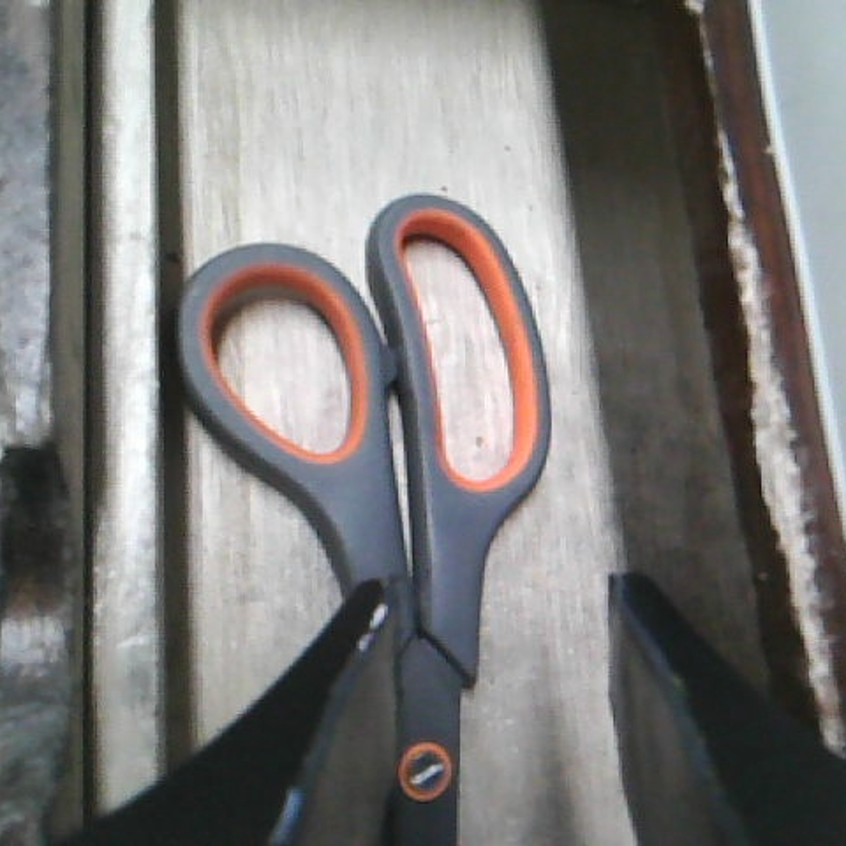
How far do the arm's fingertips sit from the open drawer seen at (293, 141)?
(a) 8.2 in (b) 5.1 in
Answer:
(b) 5.1 in
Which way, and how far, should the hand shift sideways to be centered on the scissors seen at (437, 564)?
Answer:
Left by 0.6 in
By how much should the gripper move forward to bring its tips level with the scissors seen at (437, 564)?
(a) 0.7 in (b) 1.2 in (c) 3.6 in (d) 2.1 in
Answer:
(d) 2.1 in
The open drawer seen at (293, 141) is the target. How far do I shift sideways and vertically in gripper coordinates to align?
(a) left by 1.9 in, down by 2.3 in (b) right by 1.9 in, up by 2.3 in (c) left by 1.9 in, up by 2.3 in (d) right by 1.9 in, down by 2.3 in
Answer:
(c) left by 1.9 in, up by 2.3 in
